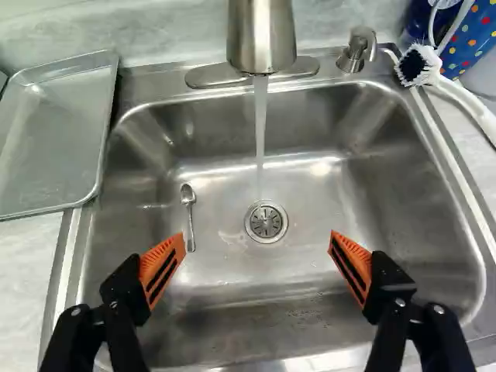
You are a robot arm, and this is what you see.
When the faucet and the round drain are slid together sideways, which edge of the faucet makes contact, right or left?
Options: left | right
left
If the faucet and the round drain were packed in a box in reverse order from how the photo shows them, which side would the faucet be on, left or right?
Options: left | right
left
